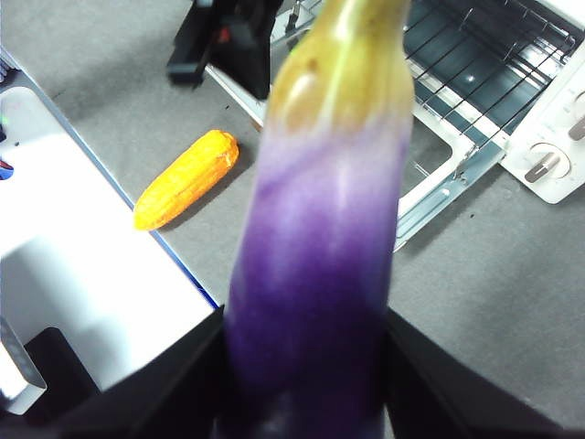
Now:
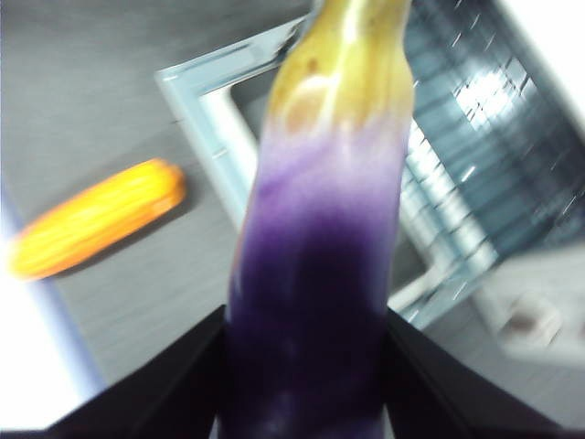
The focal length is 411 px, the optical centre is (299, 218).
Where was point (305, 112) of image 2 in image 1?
moved
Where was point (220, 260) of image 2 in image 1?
hidden
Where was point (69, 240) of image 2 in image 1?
[167, 195]
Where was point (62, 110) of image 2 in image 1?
[146, 119]
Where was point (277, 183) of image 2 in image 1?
moved
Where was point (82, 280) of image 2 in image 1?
[183, 228]
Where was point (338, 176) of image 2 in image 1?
moved
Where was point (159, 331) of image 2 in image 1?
hidden
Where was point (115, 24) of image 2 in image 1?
[169, 53]
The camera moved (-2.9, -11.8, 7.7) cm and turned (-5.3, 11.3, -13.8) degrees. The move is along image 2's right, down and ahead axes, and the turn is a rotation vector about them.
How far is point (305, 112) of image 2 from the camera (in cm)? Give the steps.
In image 1: it moved, so can't triangulate
Depth by eye ≈ 8.9 cm
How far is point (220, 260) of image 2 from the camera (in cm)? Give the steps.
In image 1: hidden, so can't triangulate
Depth by eye ≈ 35.7 cm
